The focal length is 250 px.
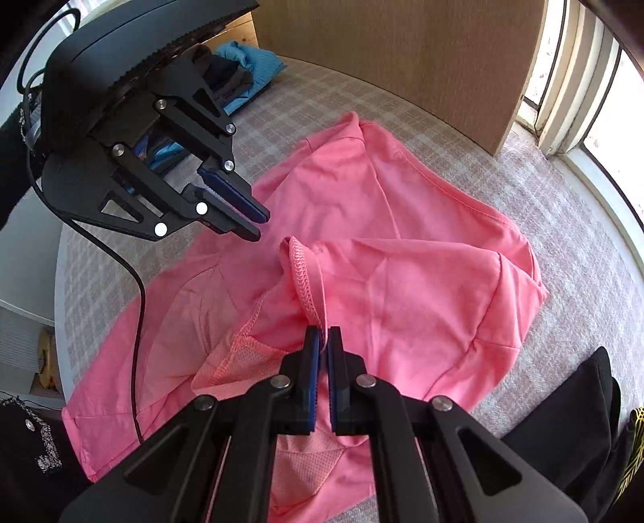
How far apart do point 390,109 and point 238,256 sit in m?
0.193

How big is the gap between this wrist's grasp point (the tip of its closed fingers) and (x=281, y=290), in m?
0.035

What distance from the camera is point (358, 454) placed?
102 mm

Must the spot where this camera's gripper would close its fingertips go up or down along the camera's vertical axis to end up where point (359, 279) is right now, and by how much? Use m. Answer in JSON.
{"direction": "up", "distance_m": 0.032}

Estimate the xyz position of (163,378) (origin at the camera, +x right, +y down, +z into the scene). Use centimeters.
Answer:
(-11.3, 7.7, 13.8)

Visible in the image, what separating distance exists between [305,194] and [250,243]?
1.95 inches

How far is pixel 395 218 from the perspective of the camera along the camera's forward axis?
149mm

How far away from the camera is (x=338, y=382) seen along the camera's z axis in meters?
0.075

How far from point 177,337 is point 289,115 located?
9.06 inches

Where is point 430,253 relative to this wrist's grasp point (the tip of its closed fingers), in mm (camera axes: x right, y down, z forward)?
(60, -46, 1)

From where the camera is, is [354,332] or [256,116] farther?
[256,116]

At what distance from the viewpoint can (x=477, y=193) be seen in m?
0.149

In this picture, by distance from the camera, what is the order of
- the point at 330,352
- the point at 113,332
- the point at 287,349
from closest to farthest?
the point at 330,352
the point at 287,349
the point at 113,332

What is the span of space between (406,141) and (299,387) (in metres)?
0.193

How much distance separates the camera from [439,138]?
172 mm

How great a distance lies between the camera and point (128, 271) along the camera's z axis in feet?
0.633

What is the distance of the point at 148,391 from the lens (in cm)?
13.7

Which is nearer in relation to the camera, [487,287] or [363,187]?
[487,287]

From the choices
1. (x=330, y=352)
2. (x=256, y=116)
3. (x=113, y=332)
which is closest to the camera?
(x=330, y=352)

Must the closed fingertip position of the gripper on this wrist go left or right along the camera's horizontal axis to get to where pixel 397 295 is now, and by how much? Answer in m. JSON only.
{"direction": "right", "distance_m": 0.038}

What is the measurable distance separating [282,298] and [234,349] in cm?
4.0

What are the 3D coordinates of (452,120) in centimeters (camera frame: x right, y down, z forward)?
(12.8, -14.9, 18.8)

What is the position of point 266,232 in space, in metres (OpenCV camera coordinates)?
(-0.037, -0.025, 0.161)

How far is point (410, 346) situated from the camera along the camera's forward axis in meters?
0.115

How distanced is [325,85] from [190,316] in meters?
0.279

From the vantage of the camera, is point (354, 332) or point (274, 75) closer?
point (354, 332)

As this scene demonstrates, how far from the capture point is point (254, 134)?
220 millimetres
